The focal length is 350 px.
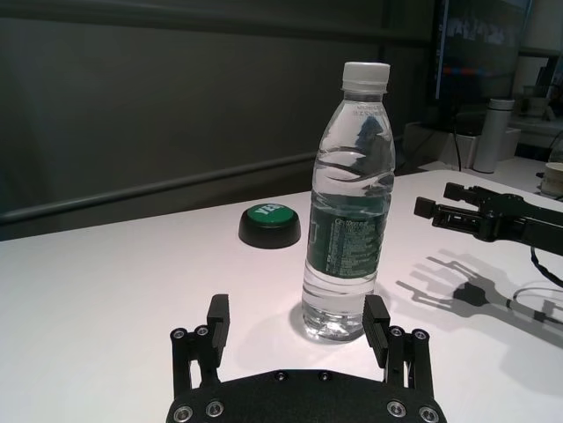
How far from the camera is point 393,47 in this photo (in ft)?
4.169

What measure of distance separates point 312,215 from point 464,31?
0.890m

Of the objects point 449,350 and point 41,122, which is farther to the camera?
point 41,122

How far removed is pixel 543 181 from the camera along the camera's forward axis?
2.899ft

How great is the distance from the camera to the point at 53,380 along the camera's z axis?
26.6 centimetres

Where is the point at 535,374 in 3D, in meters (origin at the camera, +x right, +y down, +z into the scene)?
(0.217, 0.138, 0.289)

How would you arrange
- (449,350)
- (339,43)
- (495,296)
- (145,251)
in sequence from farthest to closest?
1. (339,43)
2. (145,251)
3. (495,296)
4. (449,350)

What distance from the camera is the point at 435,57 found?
0.849m

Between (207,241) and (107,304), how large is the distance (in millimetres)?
157

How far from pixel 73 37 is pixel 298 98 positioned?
25.46 inches

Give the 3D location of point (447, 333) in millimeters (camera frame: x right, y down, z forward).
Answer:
(163, 118, 330)

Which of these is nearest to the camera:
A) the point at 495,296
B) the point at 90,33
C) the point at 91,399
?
the point at 91,399

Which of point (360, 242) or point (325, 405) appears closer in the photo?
point (325, 405)

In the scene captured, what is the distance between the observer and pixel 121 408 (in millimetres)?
245

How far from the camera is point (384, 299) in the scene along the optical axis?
1.233 feet

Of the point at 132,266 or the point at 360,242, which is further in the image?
the point at 132,266

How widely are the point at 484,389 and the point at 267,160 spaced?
37.57 inches

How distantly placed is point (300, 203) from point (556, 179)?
710 millimetres

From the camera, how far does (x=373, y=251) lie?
0.928 ft

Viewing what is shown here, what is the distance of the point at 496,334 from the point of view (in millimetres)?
330

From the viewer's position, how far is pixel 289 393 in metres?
0.101

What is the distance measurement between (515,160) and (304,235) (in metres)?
1.008

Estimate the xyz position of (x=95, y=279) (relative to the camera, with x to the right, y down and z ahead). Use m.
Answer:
(-0.210, 0.079, 0.392)
